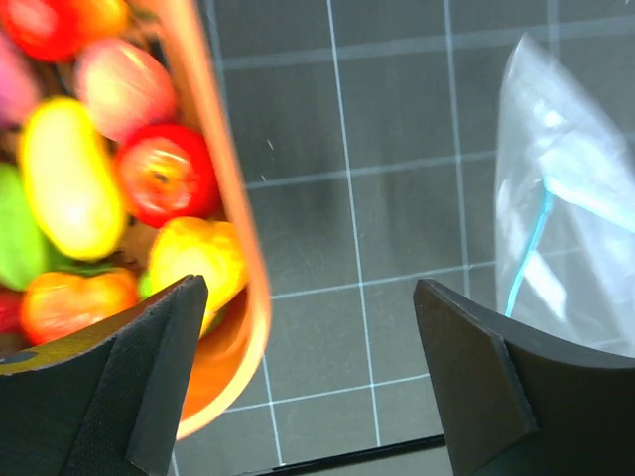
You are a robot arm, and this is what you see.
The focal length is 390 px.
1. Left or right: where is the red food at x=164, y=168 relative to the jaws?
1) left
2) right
1
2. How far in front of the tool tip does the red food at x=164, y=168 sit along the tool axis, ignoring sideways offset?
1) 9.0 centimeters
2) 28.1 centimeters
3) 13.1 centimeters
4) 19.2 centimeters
3
